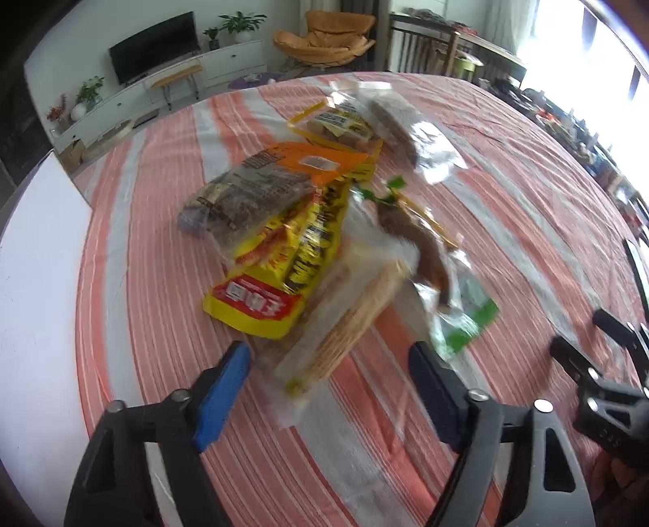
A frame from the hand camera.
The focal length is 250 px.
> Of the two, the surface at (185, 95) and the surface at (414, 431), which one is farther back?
surface at (185, 95)
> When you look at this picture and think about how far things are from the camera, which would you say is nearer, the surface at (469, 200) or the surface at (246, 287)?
surface at (246, 287)
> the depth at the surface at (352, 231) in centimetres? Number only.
17
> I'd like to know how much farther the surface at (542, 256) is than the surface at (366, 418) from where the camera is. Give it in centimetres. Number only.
5
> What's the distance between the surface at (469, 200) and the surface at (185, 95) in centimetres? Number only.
266
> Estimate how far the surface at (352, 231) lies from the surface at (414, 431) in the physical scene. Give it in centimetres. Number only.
13
